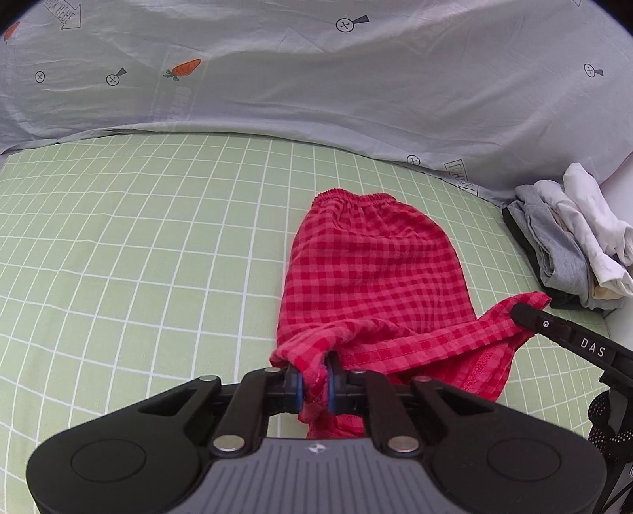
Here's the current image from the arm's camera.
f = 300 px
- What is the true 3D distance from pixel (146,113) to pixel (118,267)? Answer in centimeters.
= 33.1
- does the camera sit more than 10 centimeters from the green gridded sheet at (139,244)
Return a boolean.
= true
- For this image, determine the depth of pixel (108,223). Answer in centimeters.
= 28.4
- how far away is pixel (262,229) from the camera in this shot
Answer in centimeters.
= 32.9
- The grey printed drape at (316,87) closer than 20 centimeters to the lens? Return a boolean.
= false
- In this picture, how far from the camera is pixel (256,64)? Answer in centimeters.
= 35.8
